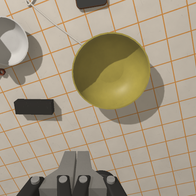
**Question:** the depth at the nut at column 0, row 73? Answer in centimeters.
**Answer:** roughly 46 centimeters

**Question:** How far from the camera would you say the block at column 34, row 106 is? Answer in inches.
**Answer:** roughly 19 inches

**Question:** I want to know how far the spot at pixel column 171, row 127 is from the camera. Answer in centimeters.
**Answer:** roughly 51 centimeters

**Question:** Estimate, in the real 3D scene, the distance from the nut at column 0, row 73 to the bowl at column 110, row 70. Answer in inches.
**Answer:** roughly 11 inches

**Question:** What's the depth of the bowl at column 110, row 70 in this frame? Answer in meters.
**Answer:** roughly 0.46 meters

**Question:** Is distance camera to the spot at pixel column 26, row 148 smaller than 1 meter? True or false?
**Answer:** true

